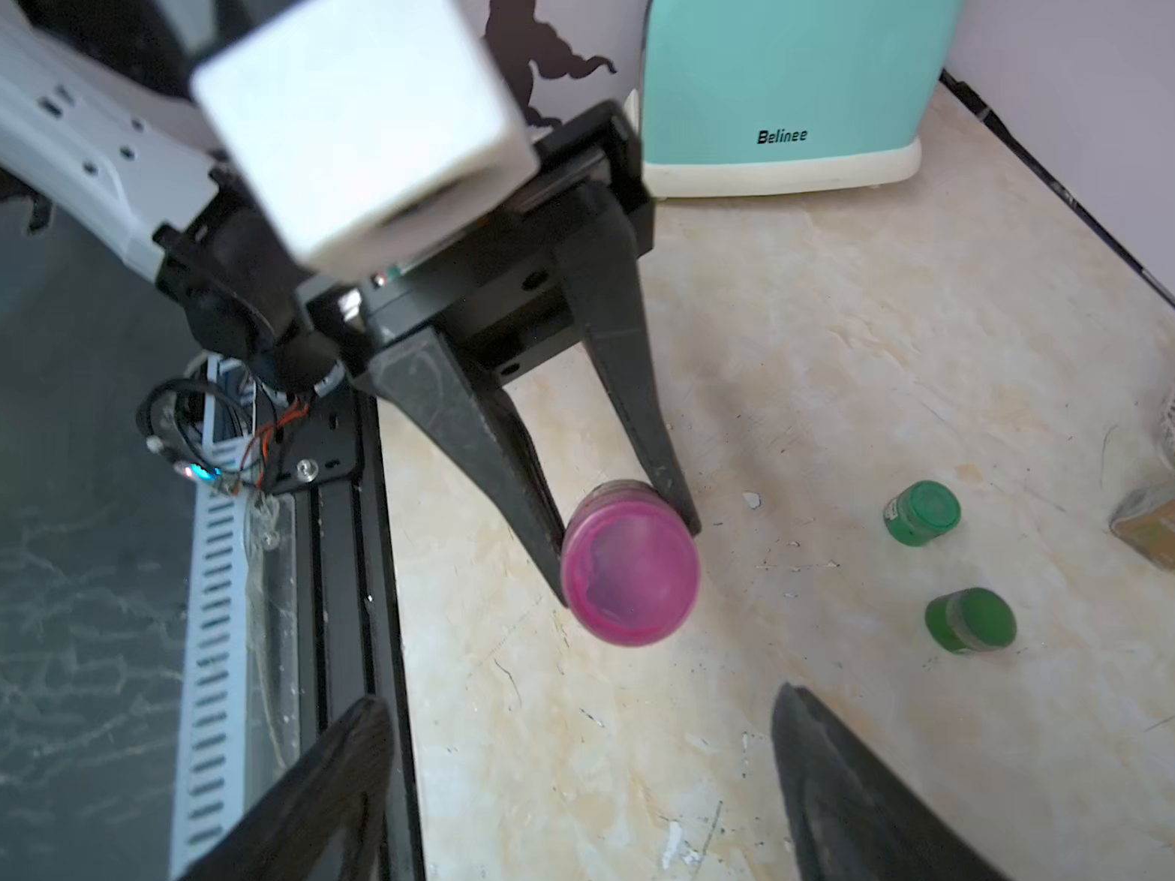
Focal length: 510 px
the magenta paint jar located at (629, 551) width	3.4 cm.
the green jar located at (924, 511) camera depth	33.2 cm.
depth to the magenta paint jar located at (629, 551)	11.8 cm.
